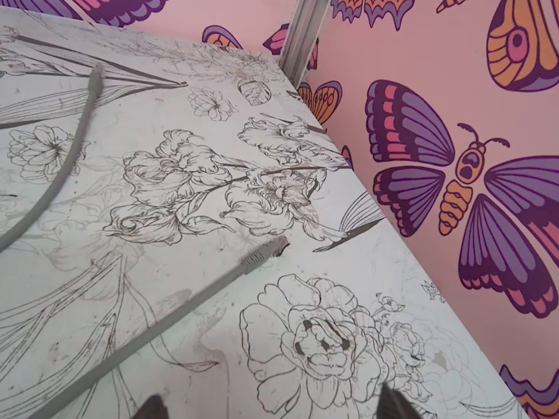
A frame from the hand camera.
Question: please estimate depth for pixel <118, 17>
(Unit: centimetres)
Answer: 44.9 cm.

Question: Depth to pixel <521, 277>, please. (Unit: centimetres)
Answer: 30.0 cm.

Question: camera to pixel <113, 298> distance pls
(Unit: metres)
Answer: 0.208 m.

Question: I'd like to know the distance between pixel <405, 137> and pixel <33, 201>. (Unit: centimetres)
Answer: 35.9 cm.

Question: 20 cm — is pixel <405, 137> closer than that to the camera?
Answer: No.

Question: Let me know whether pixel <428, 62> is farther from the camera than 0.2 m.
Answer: Yes.

